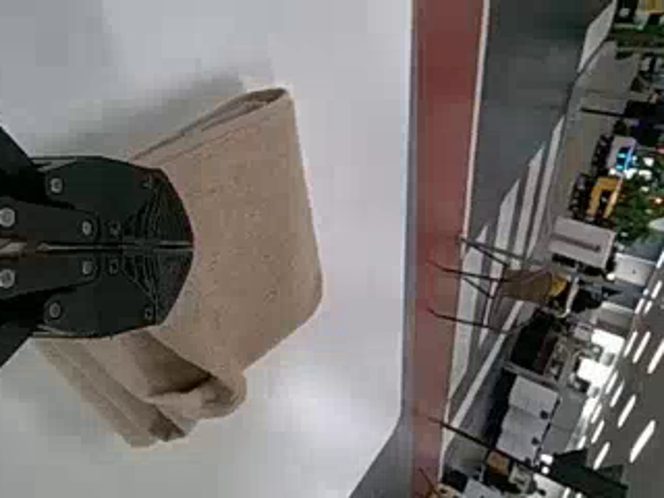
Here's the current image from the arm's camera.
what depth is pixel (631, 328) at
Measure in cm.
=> 772.1 cm
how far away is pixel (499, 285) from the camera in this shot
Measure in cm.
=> 351.7 cm
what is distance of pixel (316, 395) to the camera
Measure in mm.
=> 555 mm
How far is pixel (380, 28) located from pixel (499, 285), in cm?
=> 338.0 cm
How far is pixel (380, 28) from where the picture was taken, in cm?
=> 42.5 cm
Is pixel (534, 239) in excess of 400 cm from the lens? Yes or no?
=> Yes
